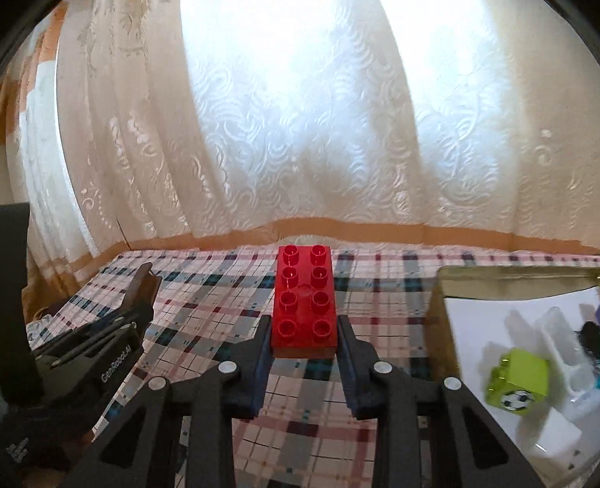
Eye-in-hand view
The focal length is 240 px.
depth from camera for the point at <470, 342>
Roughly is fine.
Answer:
14cm
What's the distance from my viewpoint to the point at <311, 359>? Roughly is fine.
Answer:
18cm
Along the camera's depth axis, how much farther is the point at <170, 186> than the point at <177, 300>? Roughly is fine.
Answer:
8cm
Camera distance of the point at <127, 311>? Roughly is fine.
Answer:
14cm
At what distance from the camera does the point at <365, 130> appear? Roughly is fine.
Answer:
24cm
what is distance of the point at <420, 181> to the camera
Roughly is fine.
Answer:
26cm
